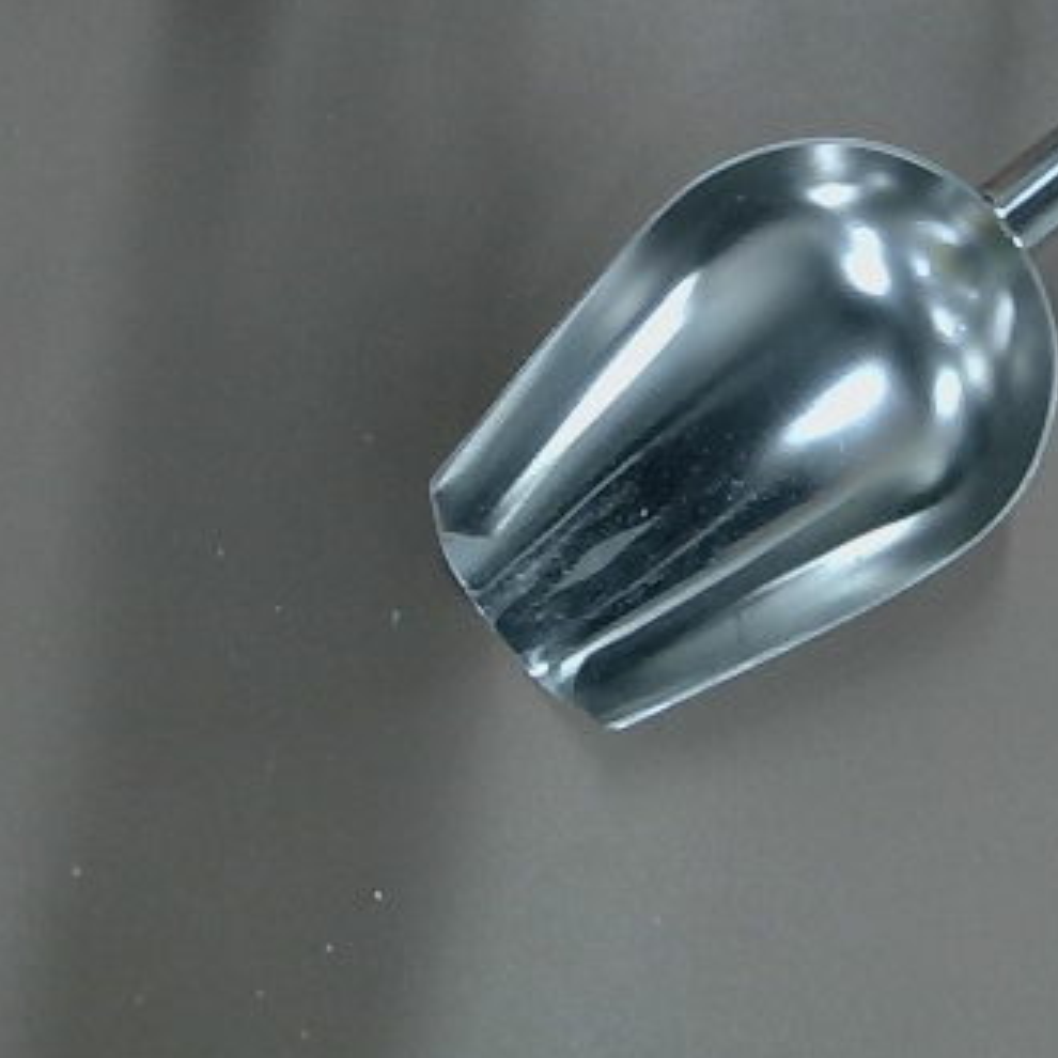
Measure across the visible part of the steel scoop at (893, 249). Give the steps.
Real size ≈ 7.8 cm
Endpoints: (789, 145), (1052, 408)
Size in the image = √((1052 − 789)² + (408 − 145)²) = 372 px
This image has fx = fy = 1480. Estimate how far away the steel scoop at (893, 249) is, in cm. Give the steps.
Distance = focal length × real size / size in the image = 1480 × 7.8 / 372 = 31.0 cm
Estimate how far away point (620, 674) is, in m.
0.33
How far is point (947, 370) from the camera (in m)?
0.32
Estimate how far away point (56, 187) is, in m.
0.35
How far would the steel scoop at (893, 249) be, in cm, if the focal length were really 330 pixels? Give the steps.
Distance = focal length × real size / size in the image = 330 × 7.8 / 372 = 6.9 cm
